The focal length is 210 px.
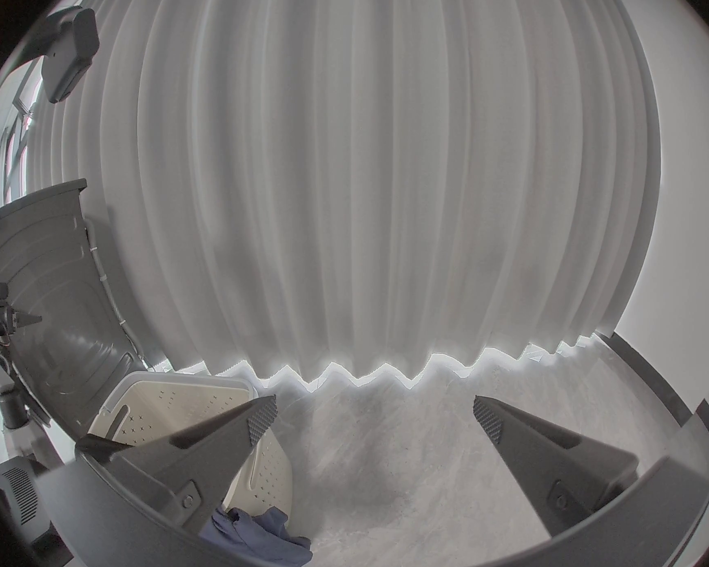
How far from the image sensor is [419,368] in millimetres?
712

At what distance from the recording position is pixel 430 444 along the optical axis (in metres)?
0.509

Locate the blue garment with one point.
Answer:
(255,533)

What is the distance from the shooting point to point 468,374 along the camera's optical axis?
73.3 cm

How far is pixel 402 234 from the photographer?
21.84 inches

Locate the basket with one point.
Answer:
(166, 395)

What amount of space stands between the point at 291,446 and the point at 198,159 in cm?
82.0

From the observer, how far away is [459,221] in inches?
21.41

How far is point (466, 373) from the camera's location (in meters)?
0.736

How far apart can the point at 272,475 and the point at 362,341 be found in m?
0.444

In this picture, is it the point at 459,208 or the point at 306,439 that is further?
the point at 306,439

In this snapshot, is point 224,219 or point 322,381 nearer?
point 224,219

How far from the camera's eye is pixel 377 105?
394 millimetres

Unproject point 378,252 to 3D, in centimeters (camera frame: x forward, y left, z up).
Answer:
(55.5, -6.3, 8.0)

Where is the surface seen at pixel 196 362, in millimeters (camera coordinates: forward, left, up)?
(802, 718, -345)

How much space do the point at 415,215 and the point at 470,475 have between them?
0.732 meters

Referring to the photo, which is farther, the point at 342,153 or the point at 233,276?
the point at 233,276

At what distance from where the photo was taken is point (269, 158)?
0.428 meters

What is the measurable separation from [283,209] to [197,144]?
0.283 metres
